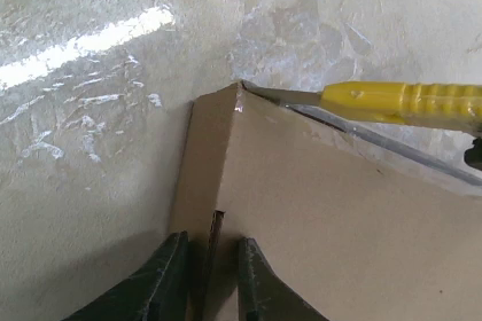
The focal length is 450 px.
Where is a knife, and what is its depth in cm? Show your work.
Pixel: (435, 103)
Edge pixels: (421, 126), (422, 84)
Span in the image = √((422 − 421)² + (126 − 84)²) = 42 px
Actual span ≈ 1.1 cm
Distance = focal length × actual span / span in the image = 450 × 1.1 / 42 = 11.8 cm
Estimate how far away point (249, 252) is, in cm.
12.6
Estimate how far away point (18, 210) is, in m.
0.140
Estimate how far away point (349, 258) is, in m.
0.176
